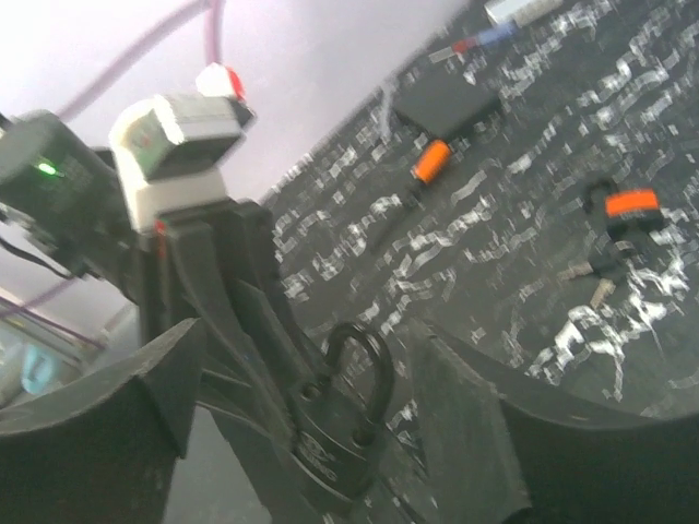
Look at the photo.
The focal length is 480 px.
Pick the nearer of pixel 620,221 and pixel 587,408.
Should be pixel 587,408.

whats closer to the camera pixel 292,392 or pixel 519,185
The closer one is pixel 292,392.

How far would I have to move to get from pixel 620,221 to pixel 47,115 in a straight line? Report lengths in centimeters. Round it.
The distance is about 48 centimetres.

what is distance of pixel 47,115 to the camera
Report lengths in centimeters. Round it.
It's 25 centimetres away.

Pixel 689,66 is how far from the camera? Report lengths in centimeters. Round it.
About 58 centimetres from the camera.

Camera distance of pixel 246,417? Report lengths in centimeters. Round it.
25 centimetres, roughly.

